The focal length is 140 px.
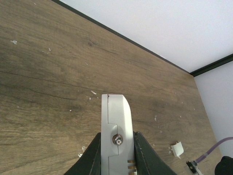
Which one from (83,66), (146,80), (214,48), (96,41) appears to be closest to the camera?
(83,66)

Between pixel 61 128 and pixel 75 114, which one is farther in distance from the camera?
pixel 75 114

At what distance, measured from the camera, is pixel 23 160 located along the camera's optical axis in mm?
208

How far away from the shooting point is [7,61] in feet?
0.800

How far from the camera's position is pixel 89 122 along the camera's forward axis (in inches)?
11.88

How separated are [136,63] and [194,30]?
299 mm

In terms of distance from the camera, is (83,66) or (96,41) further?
(96,41)

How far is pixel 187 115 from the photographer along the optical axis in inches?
24.70

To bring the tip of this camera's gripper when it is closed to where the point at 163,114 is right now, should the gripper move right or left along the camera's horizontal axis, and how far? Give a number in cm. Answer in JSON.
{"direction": "right", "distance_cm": 15.7}

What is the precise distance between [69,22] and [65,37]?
5.7 centimetres

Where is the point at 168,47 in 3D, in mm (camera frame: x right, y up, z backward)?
(237, 192, -664)

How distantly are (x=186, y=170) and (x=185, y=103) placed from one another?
290mm

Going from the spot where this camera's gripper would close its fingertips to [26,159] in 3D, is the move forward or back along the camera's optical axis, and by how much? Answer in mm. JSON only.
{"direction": "forward", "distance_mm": 116}

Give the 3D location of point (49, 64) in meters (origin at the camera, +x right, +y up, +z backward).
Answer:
(-0.141, 0.049, -0.292)

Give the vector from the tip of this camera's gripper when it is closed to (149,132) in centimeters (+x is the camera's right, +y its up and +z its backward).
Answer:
(9.0, -9.3, -32.1)

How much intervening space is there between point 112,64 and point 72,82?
155 mm

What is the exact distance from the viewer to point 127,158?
0.069 meters

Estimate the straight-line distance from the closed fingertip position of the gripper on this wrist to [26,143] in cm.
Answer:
19.5

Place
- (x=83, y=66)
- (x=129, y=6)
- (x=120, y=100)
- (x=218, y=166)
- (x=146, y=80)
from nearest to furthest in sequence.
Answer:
(x=120, y=100) → (x=218, y=166) → (x=83, y=66) → (x=129, y=6) → (x=146, y=80)

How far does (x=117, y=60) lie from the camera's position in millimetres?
447

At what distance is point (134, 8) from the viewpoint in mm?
458

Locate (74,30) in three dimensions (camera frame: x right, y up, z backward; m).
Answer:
(-0.116, 0.155, -0.376)

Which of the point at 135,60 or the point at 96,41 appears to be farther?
the point at 135,60

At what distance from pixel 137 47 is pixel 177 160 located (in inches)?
16.72

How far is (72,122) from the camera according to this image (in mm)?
280

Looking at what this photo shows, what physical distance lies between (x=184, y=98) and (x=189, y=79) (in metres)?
0.202

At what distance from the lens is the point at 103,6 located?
43.8cm
